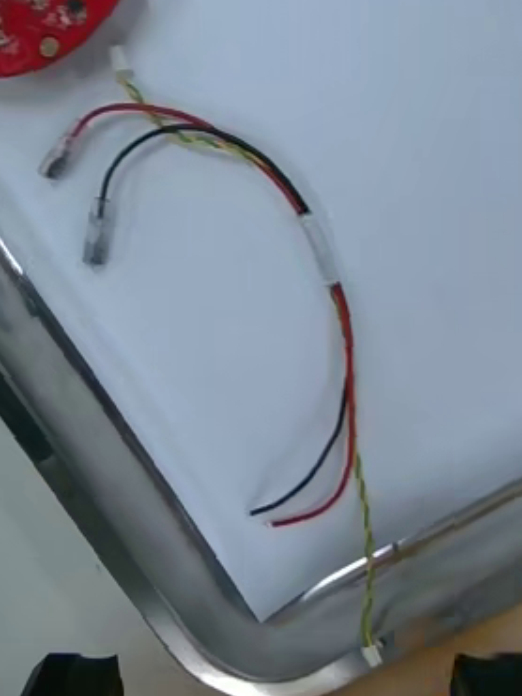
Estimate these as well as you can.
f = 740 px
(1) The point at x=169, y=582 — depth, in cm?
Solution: From the lens, the point at x=169, y=582 is about 24.8 centimeters away.
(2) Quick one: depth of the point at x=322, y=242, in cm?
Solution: Seen from the camera, the point at x=322, y=242 lies at a depth of 23.4 centimeters.
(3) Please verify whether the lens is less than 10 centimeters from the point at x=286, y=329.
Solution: No.
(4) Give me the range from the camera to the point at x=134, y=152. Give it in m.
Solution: The camera is separated from the point at x=134, y=152 by 0.237 meters.
